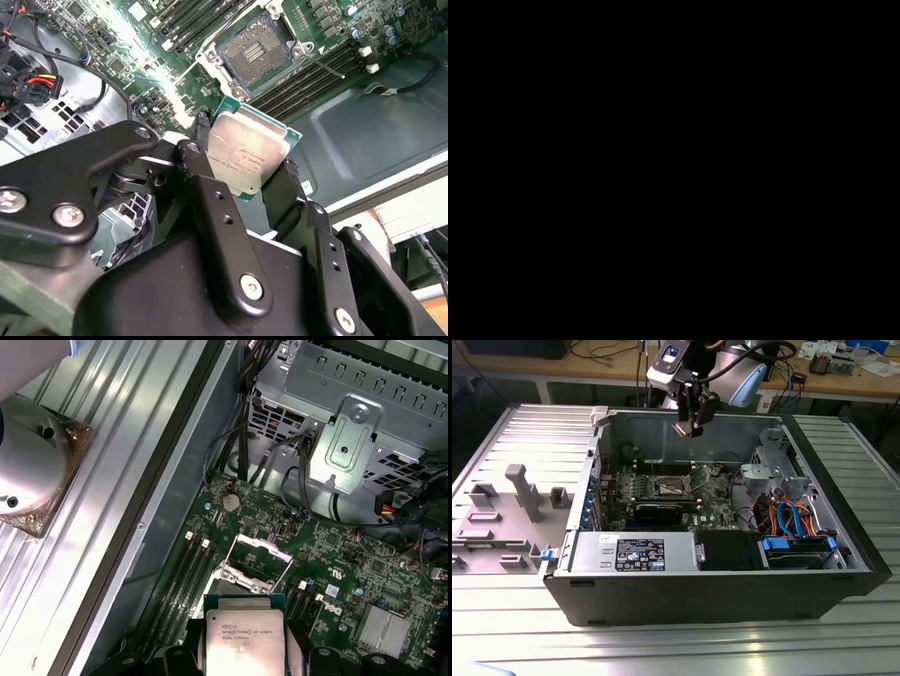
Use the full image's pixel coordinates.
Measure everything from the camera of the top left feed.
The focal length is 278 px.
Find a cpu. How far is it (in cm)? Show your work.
Pixel: (249, 158)
Edges: (209, 132), (275, 169)
Size in the image = √((275 - 209)² + (169 - 132)²) = 76 px
Actual size ≈ 4.1 cm
Distance = focal length · actual size / size in the image = 278 · 4.1 / 76 = 15.0 cm
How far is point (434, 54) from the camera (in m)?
0.25
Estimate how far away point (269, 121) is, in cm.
14.2
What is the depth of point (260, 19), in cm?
25.7
